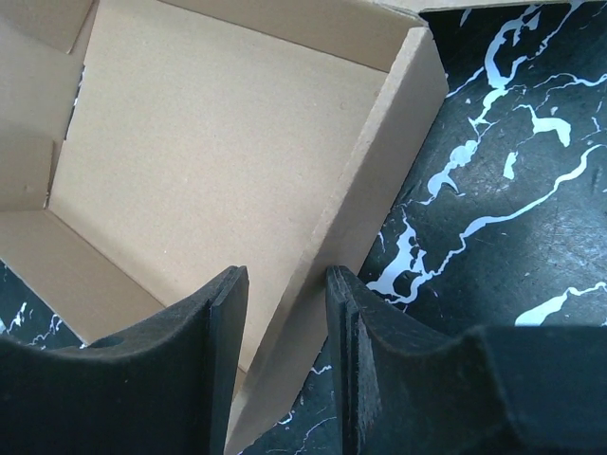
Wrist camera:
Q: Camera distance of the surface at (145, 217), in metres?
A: 0.251 m
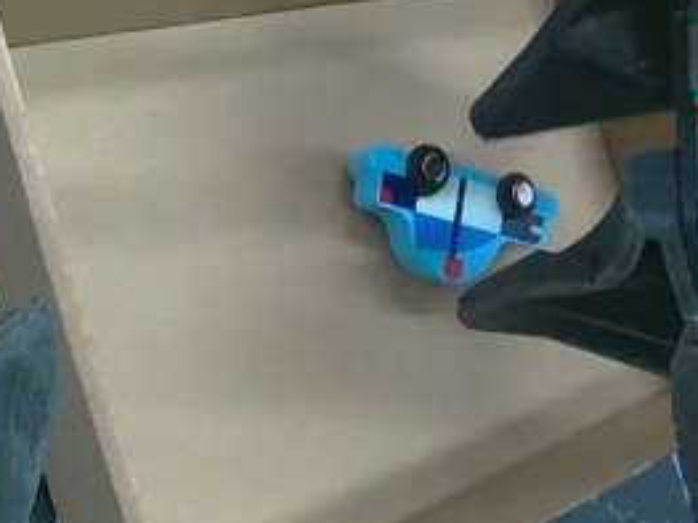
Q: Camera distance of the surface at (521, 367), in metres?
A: 0.385 m
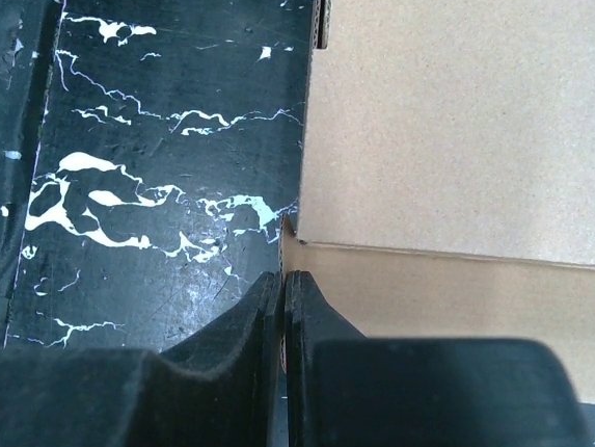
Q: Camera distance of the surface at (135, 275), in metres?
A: 0.187 m
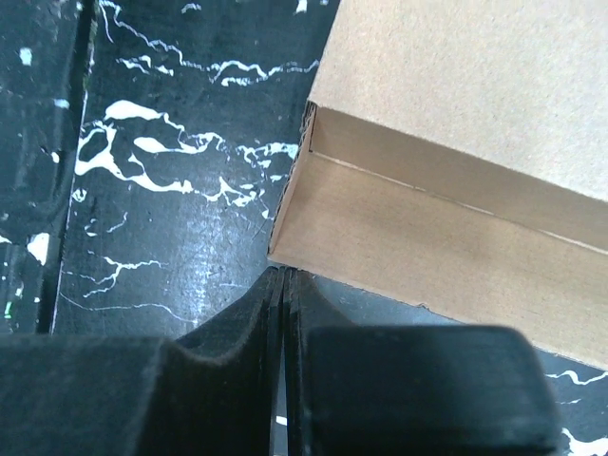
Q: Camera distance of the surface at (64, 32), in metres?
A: 0.182 m
